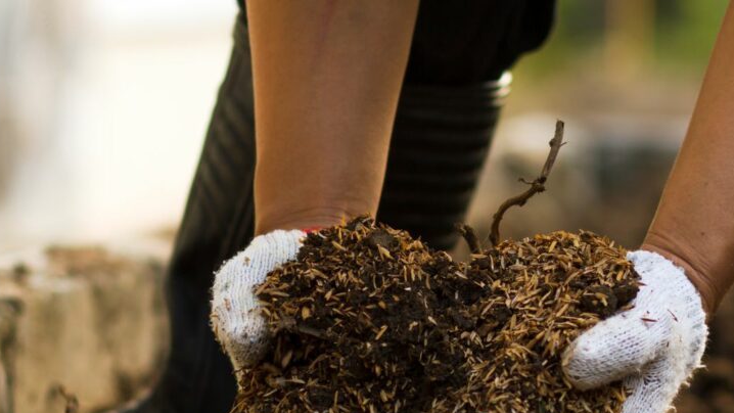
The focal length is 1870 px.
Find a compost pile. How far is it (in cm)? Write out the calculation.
Pixel: (430, 337)
Edge pixels: (242, 375), (635, 293)
Size in pixels = sqrt((635 - 242)**2 + (375 - 293)**2) = 401 px
True size ~ 19.6 cm
Depth = focal length * true size / size in pixels = 1870 * 19.6 / 401 = 91.4 cm
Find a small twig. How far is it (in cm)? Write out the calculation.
Pixel: (531, 185)
Edge pixels: (491, 243), (561, 120)
Size in pixels = sqrt((561 - 491)**2 + (243 - 120)**2) = 142 px
True size ~ 7.2 cm
Depth = focal length * true size / size in pixels = 1870 * 7.2 / 142 = 94.8 cm
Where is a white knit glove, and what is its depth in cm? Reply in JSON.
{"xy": [255, 342], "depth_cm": 92.1}
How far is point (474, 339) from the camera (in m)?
0.91
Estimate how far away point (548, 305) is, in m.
0.91
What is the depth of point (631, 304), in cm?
89.9
